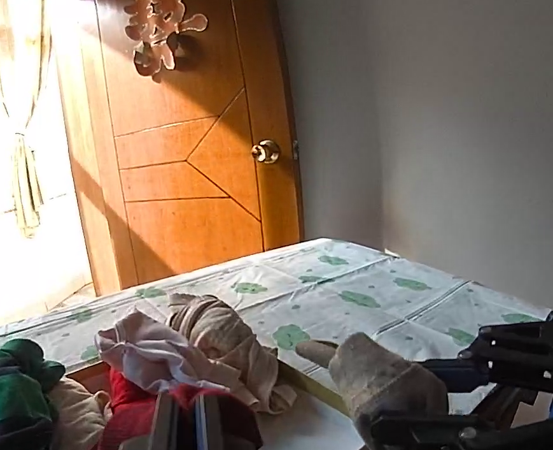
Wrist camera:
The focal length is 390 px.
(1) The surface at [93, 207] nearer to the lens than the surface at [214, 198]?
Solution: Nope.
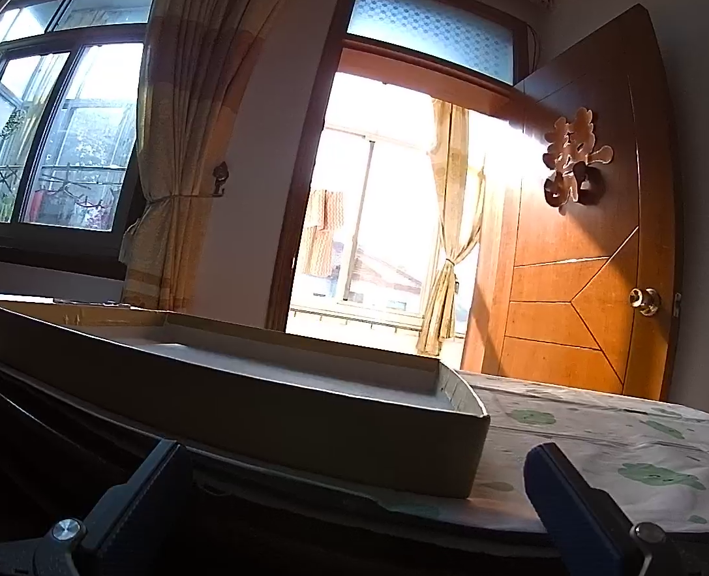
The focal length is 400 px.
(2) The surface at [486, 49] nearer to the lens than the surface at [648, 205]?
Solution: Nope.
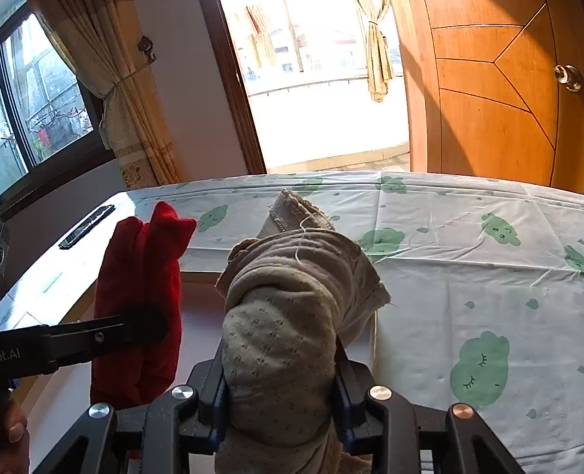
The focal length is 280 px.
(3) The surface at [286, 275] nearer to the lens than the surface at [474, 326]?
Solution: Yep.
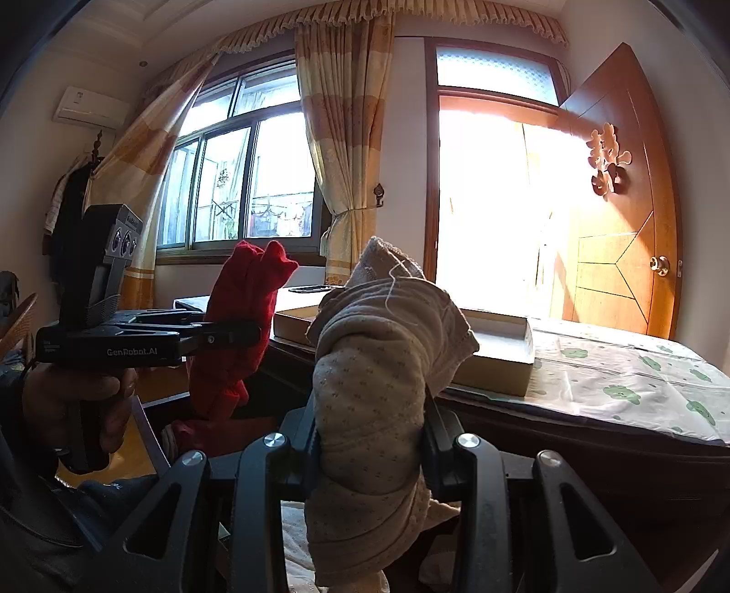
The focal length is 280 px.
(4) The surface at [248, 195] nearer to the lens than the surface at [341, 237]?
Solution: Nope.
